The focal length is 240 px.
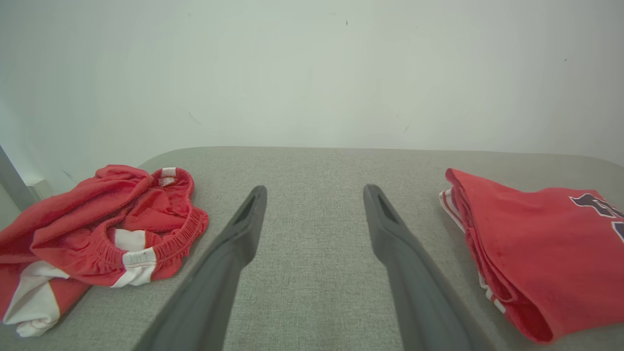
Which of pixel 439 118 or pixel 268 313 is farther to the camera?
pixel 439 118

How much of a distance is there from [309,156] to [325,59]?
292 millimetres

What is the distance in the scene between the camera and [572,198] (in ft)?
0.827

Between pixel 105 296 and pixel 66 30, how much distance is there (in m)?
0.730

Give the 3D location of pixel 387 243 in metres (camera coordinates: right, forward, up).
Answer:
(0.025, 0.079, -0.020)

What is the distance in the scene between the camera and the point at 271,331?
0.187 m

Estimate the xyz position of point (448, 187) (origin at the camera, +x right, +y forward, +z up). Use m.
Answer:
(0.199, 0.344, -0.003)

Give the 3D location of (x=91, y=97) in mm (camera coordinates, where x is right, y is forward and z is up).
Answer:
(-609, 618, 243)

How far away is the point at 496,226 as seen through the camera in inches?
8.67

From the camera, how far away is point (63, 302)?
189mm

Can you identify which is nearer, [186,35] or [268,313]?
[268,313]

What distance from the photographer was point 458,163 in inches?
16.75

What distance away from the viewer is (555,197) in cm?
25.1

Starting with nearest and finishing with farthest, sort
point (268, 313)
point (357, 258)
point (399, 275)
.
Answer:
point (399, 275), point (268, 313), point (357, 258)

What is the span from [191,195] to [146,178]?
0.239 feet

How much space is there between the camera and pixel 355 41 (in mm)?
558

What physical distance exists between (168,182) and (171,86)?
0.404 meters

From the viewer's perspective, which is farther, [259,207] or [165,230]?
[165,230]

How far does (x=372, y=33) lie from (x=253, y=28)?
0.924 feet

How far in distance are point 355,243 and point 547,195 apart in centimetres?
22.3

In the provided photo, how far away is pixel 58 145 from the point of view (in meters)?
0.682

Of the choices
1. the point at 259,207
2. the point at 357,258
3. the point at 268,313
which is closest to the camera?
the point at 259,207

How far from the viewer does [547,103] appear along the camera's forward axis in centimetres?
61.7
